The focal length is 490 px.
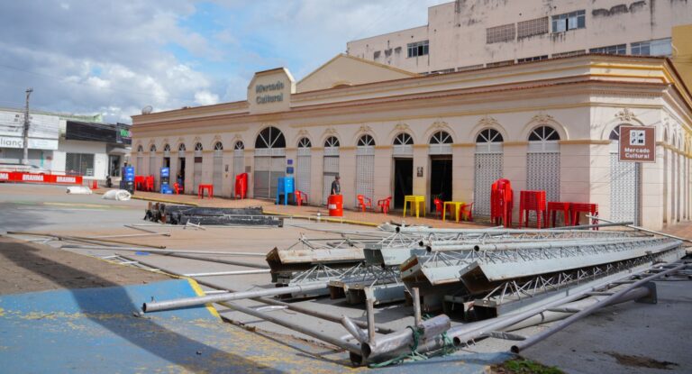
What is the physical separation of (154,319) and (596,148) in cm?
1664

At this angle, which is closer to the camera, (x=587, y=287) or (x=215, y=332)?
(x=215, y=332)

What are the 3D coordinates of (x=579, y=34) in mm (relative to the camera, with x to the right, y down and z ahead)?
(17558, -11435, 36969)

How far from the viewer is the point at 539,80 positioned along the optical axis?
18.4m

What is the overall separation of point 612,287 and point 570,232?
2657mm

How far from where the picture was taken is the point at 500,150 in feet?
63.8

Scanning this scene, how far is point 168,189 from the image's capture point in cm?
3344

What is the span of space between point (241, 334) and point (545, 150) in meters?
16.1

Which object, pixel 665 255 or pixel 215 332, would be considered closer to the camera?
pixel 215 332

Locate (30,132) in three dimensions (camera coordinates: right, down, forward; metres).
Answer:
(-34.94, -6.08, 54.47)

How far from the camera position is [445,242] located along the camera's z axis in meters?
6.68

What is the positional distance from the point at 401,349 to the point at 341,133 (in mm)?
20773

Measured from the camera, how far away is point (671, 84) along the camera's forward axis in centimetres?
1797

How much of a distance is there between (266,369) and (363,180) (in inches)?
777

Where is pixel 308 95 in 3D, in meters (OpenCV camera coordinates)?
(-1.98, -4.81, 26.03)

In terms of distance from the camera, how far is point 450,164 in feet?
74.4

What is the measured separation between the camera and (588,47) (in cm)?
3650

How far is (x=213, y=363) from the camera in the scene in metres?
4.04

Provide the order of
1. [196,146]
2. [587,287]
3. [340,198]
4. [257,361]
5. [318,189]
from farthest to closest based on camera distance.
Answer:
[196,146] → [318,189] → [340,198] → [587,287] → [257,361]

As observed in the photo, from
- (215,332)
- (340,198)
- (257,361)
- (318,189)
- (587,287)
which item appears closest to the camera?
(257,361)

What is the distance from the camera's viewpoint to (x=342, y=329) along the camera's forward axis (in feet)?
18.8

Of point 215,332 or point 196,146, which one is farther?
point 196,146

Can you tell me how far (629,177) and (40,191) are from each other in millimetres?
32661
